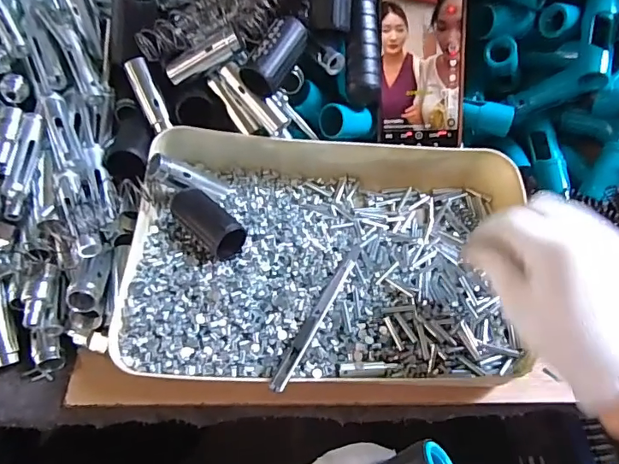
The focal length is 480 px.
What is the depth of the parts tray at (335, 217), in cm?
41.0
